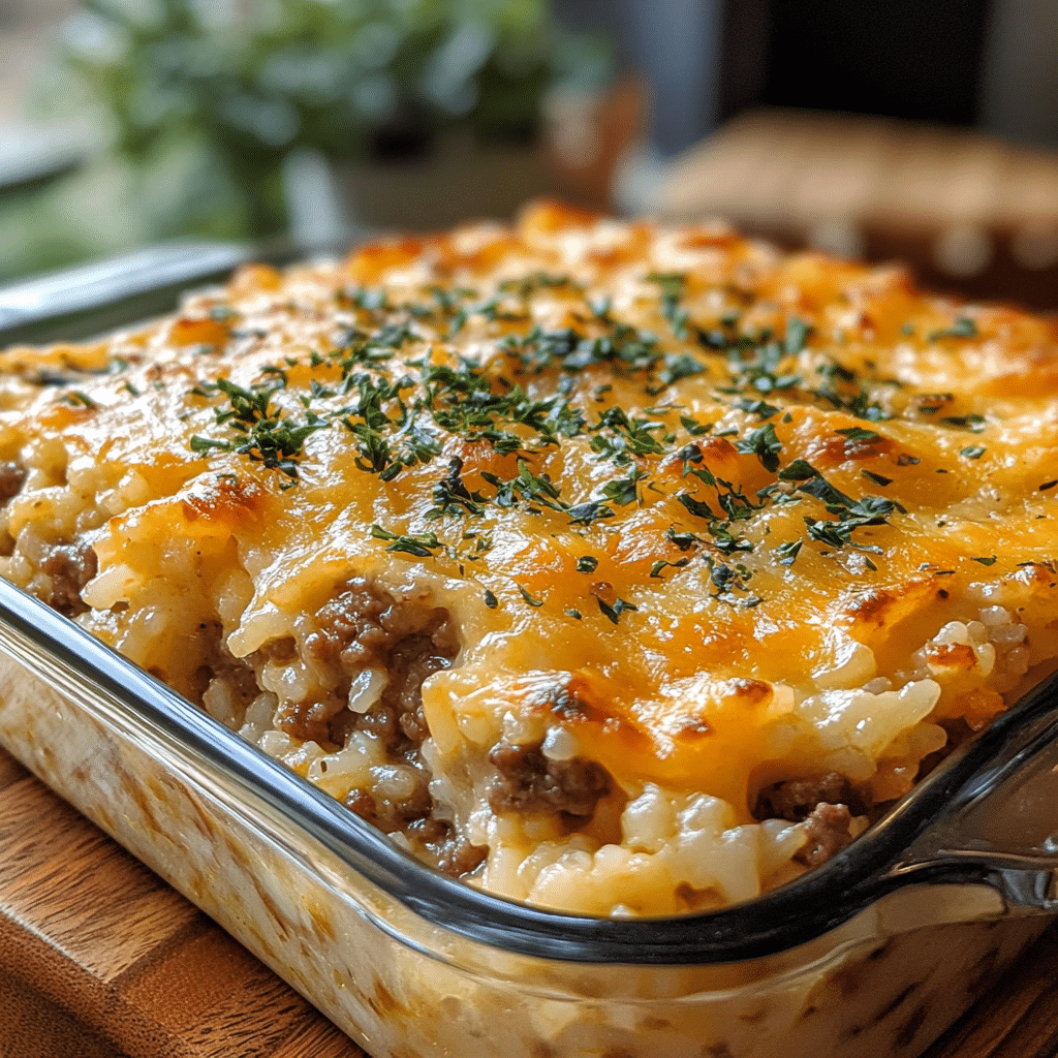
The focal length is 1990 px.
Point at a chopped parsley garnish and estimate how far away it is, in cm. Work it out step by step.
Pixel: (408, 541)
Edge pixels: (371, 533), (439, 549)
Span in the image = √((439 - 371)² + (549 - 533)²) = 70 px
Actual span ≈ 1.1 cm
Depth = focal length · actual span / span in the image = 1990 · 1.1 / 70 = 31.3 cm
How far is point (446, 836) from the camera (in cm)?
30.1
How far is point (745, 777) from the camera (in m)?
0.287
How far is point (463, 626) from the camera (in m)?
0.304
